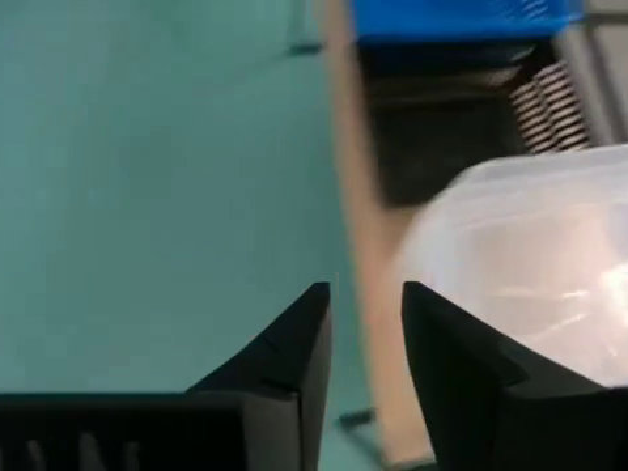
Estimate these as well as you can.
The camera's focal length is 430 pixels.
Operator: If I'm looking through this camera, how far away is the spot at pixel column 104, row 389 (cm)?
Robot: 38.9 cm
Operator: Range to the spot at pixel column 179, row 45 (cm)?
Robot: 48.8 cm
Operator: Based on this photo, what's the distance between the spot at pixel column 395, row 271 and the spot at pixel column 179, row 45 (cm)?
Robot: 37.3 cm
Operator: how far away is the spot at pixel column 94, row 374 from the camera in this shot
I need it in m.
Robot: 0.392 m
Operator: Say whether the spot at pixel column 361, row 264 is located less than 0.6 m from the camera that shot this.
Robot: yes
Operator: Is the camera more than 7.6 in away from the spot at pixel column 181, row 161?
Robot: yes
